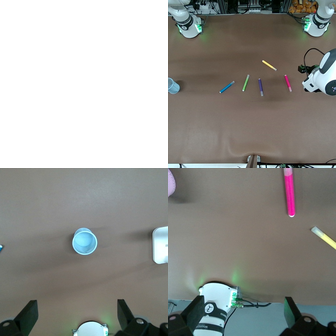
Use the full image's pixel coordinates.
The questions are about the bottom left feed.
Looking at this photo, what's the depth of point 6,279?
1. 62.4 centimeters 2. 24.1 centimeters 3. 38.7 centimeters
1. 62.4 centimeters
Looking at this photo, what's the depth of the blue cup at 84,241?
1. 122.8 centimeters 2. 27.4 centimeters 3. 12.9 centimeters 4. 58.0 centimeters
4. 58.0 centimeters
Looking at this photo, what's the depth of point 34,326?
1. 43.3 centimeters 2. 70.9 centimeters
2. 70.9 centimeters
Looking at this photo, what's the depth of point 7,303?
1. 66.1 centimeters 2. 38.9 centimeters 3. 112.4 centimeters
1. 66.1 centimeters
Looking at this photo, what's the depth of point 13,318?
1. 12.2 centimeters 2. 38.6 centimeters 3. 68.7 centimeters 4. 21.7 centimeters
3. 68.7 centimeters
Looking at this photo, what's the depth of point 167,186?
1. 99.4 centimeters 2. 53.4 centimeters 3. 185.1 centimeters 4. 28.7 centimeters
2. 53.4 centimeters
